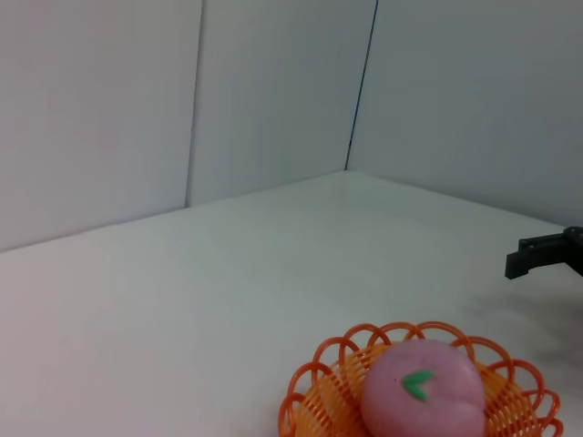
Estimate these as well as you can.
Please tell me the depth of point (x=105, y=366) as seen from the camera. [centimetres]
34 cm
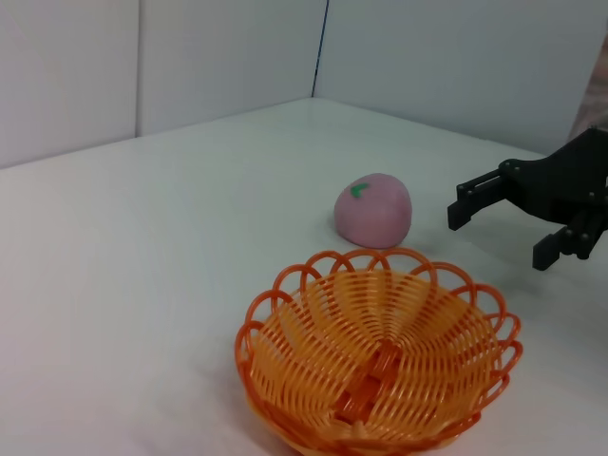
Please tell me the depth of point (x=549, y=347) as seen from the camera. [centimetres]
36 cm
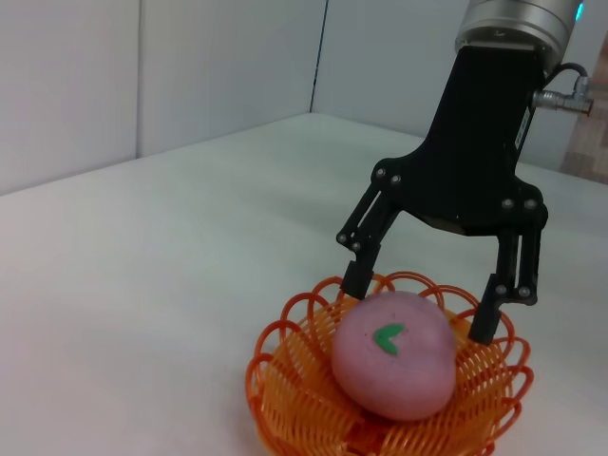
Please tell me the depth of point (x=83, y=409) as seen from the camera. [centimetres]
28 cm
